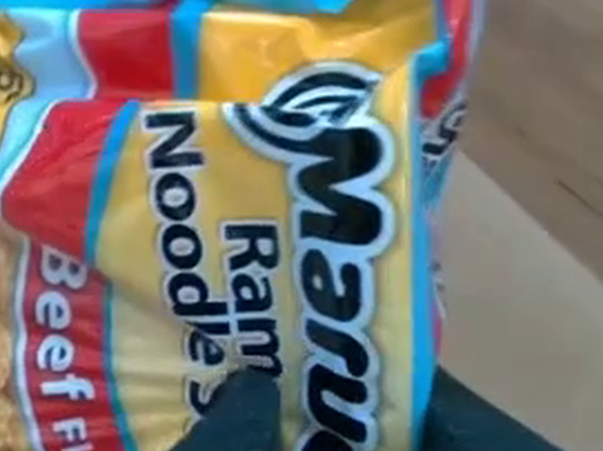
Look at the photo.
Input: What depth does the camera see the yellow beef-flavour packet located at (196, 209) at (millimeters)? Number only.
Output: 92
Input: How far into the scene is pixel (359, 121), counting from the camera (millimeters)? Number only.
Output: 84
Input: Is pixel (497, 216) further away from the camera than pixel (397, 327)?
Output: Yep
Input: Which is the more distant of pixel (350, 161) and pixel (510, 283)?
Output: pixel (510, 283)
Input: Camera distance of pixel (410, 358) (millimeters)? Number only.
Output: 85
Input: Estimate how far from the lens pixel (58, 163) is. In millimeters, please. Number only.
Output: 97
